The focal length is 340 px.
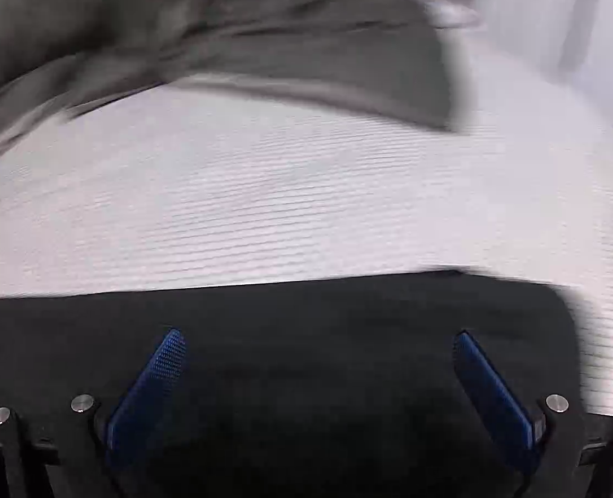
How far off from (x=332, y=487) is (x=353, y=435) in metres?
0.026

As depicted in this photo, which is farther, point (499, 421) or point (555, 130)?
point (555, 130)

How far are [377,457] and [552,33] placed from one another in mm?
2111

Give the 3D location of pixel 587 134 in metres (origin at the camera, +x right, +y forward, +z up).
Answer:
(0.423, 0.359, 0.169)

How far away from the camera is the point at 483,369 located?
0.292 feet

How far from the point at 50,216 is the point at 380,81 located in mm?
386

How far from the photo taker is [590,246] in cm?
22.4

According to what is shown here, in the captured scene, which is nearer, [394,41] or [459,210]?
[459,210]

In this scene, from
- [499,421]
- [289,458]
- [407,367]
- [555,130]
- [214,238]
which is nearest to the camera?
[499,421]

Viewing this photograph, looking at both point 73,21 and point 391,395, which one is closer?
point 391,395

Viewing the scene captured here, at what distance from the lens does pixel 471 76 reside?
0.455 m

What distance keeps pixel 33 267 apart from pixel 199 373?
0.617 feet

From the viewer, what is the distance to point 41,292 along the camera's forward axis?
0.646 feet

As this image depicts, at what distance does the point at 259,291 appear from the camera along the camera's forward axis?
19.9cm

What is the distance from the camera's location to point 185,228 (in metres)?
0.240

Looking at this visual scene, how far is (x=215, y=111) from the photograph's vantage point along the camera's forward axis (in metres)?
0.370

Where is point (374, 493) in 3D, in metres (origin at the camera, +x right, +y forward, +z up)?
(0.025, 0.103, -0.094)

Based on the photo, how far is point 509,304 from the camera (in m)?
0.184

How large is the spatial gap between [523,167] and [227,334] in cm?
32.4

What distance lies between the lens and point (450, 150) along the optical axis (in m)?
0.308

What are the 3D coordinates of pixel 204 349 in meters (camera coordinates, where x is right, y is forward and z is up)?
(-0.053, 0.165, -0.052)

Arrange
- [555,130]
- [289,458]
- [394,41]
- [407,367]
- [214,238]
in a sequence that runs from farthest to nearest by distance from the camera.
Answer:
[394,41], [555,130], [214,238], [407,367], [289,458]

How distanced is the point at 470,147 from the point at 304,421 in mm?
307
